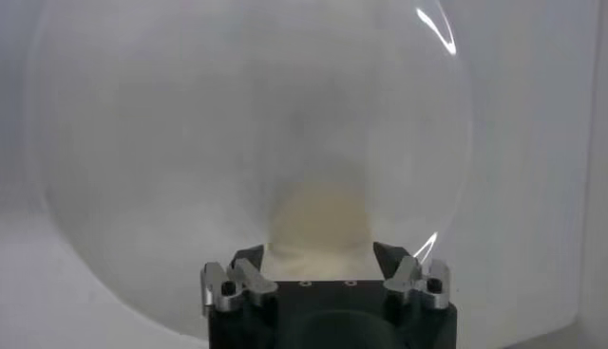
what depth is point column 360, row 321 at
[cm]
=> about 13.2 centimeters
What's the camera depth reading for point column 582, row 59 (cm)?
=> about 34.1 centimeters
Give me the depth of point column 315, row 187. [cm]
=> about 25.2 centimeters
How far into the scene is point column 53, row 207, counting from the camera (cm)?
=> about 20.2 centimeters
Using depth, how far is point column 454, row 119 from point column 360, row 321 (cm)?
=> about 21.9 centimeters
